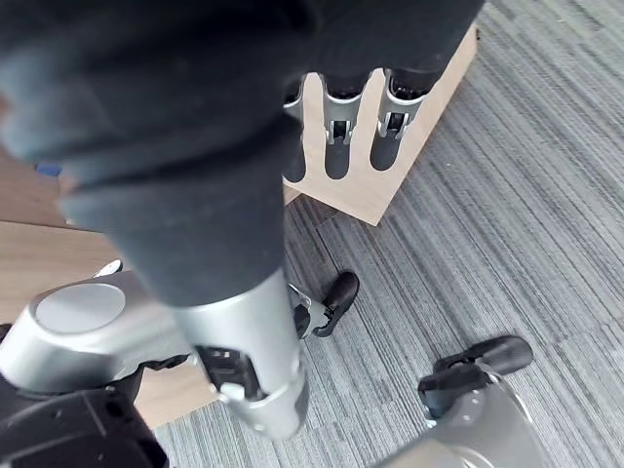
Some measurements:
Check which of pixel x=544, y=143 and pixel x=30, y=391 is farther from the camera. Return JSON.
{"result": "pixel x=544, y=143"}
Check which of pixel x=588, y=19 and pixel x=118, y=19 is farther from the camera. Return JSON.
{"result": "pixel x=588, y=19"}
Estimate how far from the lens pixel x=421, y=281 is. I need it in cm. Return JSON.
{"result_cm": 70.2}
